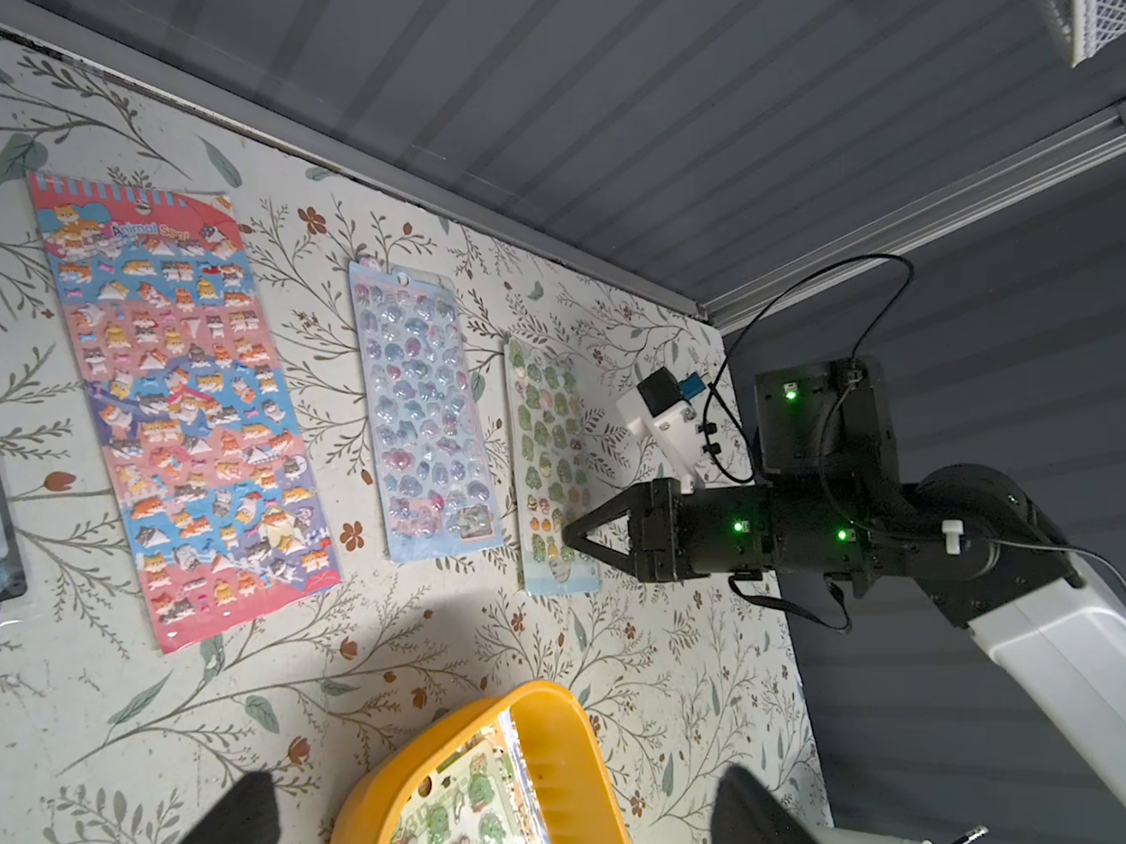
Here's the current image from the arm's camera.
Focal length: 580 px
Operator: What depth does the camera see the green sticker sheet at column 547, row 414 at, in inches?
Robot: 19 inches
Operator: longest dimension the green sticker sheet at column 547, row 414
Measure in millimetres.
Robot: 196 millimetres
